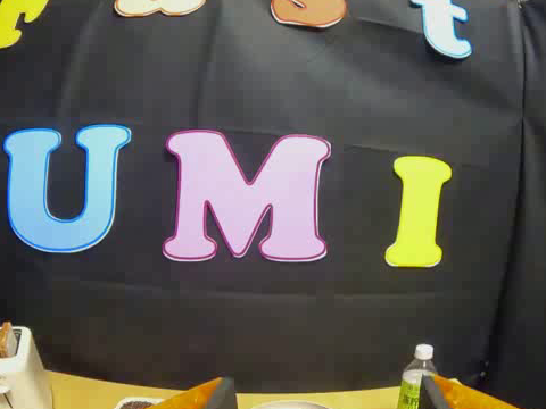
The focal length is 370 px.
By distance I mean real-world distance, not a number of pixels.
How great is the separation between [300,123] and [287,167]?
11.7 cm

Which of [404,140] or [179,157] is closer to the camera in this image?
[179,157]

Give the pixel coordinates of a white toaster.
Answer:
(9, 376)

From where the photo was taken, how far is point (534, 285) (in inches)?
31.10

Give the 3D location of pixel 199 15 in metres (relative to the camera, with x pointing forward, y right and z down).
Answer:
(0.763, -0.191, -0.511)

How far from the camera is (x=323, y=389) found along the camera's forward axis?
2.543ft

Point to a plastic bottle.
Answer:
(414, 390)

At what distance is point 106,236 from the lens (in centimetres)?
72.8

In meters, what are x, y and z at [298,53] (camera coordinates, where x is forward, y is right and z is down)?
(0.794, 0.046, -0.399)

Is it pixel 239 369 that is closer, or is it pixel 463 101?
pixel 239 369

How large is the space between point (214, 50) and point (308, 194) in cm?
43.3

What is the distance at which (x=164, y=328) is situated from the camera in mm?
737

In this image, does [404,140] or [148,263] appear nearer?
[148,263]

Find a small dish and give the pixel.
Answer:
(132,407)

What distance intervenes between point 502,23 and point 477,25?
0.396 ft

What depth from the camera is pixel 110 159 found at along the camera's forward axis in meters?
0.73

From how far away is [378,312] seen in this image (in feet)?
2.64

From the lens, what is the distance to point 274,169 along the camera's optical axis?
0.78 meters

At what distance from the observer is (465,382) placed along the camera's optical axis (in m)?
0.84

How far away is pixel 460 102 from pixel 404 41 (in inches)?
9.26
